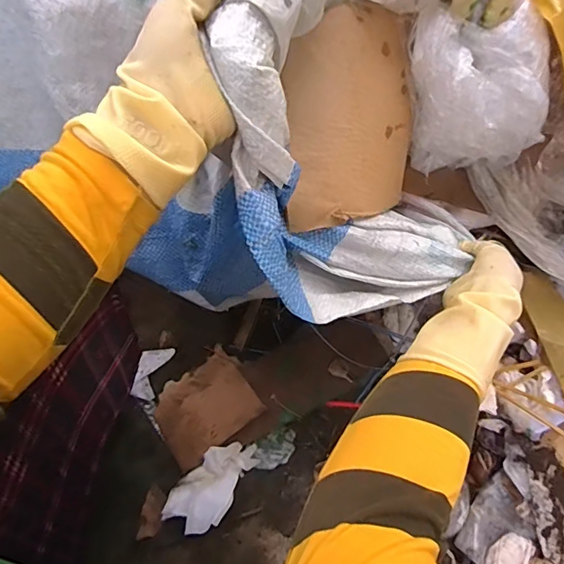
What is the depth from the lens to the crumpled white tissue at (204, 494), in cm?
66.0
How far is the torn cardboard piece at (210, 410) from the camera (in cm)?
72.0
